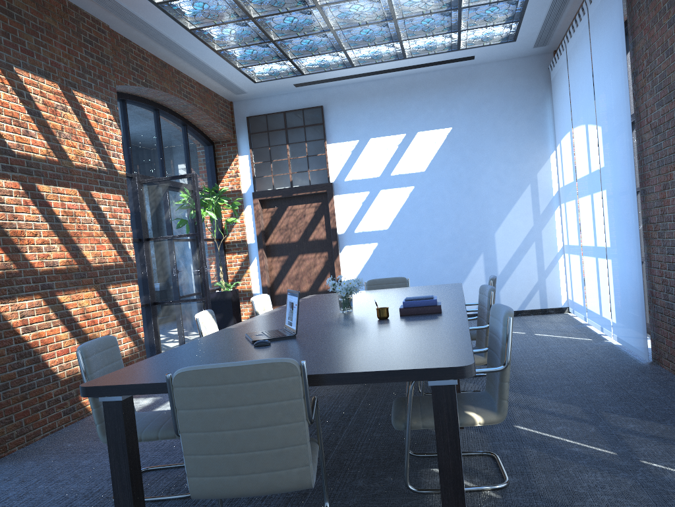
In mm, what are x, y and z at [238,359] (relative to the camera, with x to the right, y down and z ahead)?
(-510, 424, 3006)

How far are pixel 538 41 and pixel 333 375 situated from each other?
7517 mm

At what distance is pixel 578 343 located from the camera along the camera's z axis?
21.8 ft

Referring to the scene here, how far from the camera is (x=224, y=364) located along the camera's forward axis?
7.46ft

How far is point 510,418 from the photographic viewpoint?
165 inches

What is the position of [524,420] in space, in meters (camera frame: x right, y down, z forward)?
(1.32, 1.01, 4.11)

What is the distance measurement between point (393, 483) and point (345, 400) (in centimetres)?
191

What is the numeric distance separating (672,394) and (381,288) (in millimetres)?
3490

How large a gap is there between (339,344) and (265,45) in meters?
5.54

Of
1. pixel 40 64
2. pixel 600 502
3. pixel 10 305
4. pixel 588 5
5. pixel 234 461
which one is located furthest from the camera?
pixel 588 5

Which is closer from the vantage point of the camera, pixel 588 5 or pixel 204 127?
pixel 588 5

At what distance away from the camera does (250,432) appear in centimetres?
231

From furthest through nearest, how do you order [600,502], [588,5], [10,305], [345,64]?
[345,64], [588,5], [10,305], [600,502]

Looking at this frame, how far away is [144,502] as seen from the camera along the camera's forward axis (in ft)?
9.33

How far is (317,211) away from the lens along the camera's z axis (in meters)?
9.86

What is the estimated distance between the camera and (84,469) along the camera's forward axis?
13.1 feet

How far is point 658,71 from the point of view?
15.4 ft

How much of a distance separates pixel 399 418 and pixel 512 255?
6671 mm

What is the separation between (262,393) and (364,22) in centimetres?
596

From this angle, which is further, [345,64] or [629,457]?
[345,64]

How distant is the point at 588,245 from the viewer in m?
7.35

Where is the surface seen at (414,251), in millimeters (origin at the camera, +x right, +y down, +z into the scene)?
(1262, -418, 9517)
